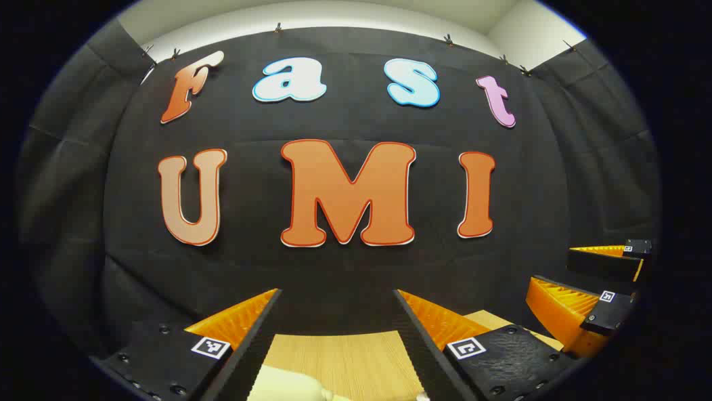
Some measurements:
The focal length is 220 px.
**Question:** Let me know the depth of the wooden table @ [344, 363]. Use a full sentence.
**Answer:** The depth of the wooden table @ [344, 363] is 49.6 centimeters.

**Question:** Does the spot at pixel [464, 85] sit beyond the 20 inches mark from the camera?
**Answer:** yes

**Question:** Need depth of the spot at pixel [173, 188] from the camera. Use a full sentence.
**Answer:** From the lens, the spot at pixel [173, 188] is about 55.7 centimeters away.

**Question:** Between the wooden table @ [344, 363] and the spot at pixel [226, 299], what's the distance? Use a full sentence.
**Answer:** The direct distance between the wooden table @ [344, 363] and the spot at pixel [226, 299] works out to 47.1 centimeters.

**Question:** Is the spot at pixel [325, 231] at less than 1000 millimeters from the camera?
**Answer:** yes

